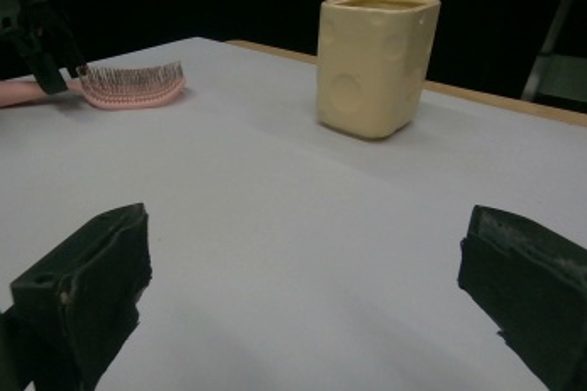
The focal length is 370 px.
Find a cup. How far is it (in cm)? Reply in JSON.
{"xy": [376, 31], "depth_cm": 28.1}
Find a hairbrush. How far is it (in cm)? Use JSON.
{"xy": [115, 88], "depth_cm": 41.9}
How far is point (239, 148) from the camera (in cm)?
33.5
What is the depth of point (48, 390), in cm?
6.6
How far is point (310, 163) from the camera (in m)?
0.309
